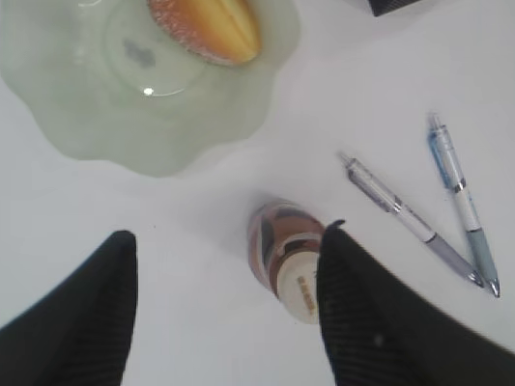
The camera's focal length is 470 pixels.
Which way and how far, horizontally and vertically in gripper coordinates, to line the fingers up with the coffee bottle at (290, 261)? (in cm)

Right: 3 cm and down: 6 cm

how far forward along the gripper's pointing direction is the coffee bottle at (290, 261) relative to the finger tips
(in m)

0.09 m

